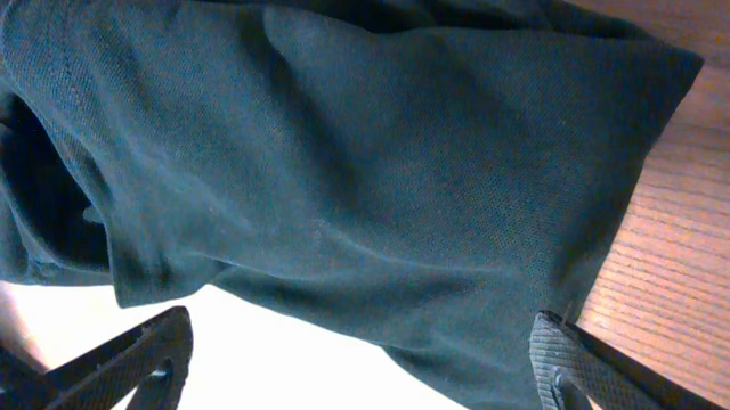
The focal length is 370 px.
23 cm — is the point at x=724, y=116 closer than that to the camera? yes
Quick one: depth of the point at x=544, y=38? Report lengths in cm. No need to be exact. 11 cm, roughly.
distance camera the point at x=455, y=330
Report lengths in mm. The point at x=455, y=330 sits about 151 mm away.
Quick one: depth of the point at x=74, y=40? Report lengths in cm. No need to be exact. 13 cm, roughly.
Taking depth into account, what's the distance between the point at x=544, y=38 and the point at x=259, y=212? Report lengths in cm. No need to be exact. I'd say 11 cm.
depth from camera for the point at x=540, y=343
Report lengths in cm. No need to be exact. Looks like 9 cm.
